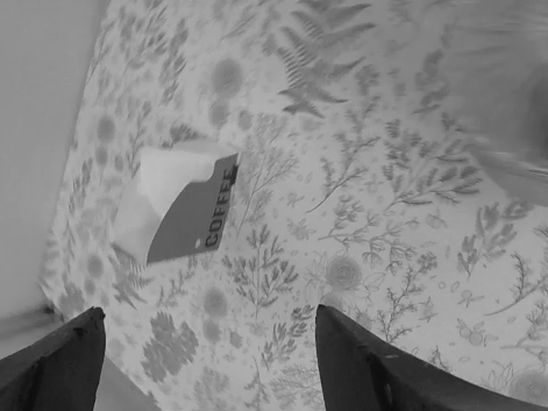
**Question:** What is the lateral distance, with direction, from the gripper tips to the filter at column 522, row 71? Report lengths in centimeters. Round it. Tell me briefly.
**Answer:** 18 cm right, roughly.

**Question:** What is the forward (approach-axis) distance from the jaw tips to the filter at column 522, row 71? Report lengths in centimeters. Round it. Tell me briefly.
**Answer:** About 17 cm along the axis.

